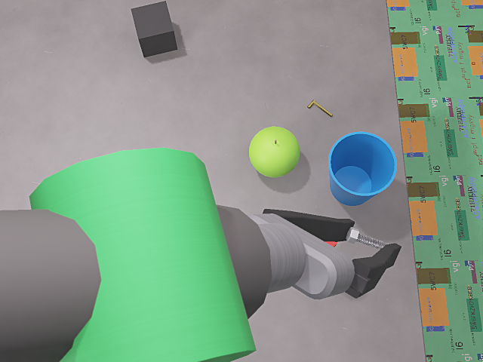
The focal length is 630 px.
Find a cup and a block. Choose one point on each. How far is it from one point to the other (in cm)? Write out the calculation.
Cup: pixel (360, 167), depth ≈ 87.8 cm
Block: pixel (154, 29), depth ≈ 89.9 cm
Difference in the image plane ≈ 35.3 cm
Depth difference = 89.9 - 87.8 = 2.1 cm
Total distance = √(difference in the image plane² + depth difference²) = √(35.3² + 2.1²) = 35.4 cm
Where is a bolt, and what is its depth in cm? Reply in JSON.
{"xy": [356, 237], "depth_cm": 55.8}
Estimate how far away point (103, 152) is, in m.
0.894
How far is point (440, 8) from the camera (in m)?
1.783
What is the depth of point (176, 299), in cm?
28.2
